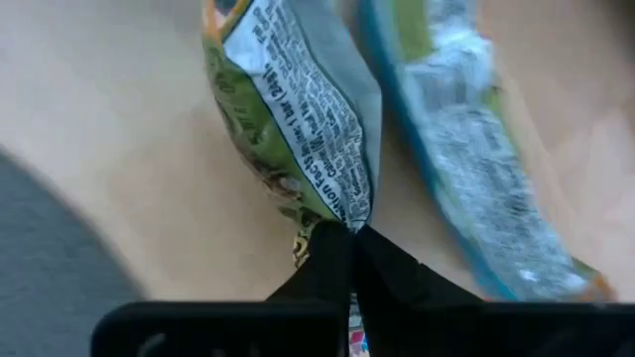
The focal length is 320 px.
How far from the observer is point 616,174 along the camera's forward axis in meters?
0.123

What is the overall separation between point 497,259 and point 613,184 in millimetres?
60

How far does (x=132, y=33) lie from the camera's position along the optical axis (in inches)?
4.04

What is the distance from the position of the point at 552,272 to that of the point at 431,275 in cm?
7.3

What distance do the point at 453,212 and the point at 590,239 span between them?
0.064 m

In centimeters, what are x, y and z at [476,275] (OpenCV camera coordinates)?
(6.0, 3.6, 12.1)

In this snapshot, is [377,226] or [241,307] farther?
[377,226]

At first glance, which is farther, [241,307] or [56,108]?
[56,108]

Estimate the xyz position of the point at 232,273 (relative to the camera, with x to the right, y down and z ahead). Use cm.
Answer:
(-3.0, 3.3, 11.4)

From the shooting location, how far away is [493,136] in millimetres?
105

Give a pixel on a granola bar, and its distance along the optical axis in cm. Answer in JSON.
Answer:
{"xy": [297, 118], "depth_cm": 8.7}

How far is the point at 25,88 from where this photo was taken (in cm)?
10.0

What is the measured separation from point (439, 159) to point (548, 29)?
0.211 ft

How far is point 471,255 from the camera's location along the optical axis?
0.377 feet

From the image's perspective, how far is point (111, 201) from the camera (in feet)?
0.351

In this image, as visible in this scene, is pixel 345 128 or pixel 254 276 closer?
pixel 345 128

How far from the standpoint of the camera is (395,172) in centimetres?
11.6

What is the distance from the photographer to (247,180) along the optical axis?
0.112 meters
